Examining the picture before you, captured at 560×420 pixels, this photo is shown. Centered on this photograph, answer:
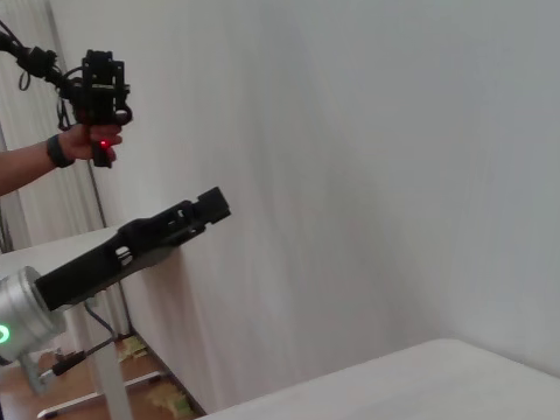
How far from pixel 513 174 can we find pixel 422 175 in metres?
0.14

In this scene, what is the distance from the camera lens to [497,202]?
68.4 cm

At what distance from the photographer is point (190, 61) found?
1.46 m

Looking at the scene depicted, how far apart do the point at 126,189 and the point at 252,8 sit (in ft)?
4.63

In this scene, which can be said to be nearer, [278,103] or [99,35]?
[278,103]

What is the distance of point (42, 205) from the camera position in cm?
287.5

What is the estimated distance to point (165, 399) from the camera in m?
2.45

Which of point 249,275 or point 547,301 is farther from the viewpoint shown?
point 249,275

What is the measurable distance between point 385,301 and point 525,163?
0.35 meters

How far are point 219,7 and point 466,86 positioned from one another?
2.182 ft

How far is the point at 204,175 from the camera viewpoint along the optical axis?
1.55m

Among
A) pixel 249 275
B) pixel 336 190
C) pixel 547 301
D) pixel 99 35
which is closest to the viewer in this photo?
pixel 547 301

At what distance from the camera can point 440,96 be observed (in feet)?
2.38

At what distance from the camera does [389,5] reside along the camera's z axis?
771mm

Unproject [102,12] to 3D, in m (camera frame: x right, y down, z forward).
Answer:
(-0.526, -0.587, 2.115)

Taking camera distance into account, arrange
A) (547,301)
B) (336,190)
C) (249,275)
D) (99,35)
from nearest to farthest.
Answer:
1. (547,301)
2. (336,190)
3. (249,275)
4. (99,35)

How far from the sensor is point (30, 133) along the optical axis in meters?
2.86

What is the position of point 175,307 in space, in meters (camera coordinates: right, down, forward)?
(-0.313, 0.292, 2.133)

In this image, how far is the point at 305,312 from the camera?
1200 mm

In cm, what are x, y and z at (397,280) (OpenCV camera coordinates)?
(14.9, 9.0, 89.3)

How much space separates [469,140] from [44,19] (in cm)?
271.9

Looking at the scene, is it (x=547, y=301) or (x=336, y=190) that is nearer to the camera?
(x=547, y=301)

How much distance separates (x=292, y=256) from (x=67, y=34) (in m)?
1.96
